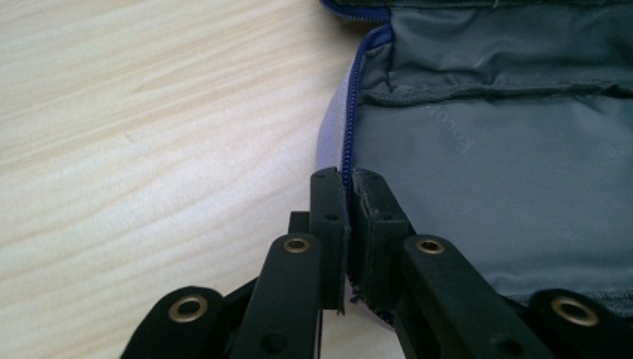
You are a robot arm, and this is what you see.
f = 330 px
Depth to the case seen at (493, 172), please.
14.5 centimeters

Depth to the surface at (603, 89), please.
16.4 centimeters

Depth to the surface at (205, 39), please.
17.6 centimeters

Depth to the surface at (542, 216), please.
12.9 centimeters

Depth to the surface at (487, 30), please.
16.9 centimeters

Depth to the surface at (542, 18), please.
16.6 centimeters

